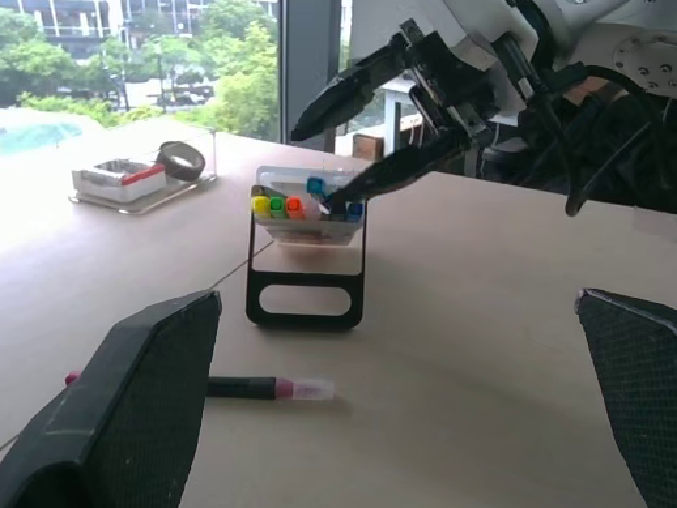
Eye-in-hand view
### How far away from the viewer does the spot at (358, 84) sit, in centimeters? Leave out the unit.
30.2

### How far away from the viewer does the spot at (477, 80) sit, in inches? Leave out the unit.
11.0

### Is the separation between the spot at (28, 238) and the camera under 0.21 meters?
No.

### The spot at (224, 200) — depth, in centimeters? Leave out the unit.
54.1

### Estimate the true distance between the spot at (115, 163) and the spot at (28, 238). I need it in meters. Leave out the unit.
0.122

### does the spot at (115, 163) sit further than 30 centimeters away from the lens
Yes.

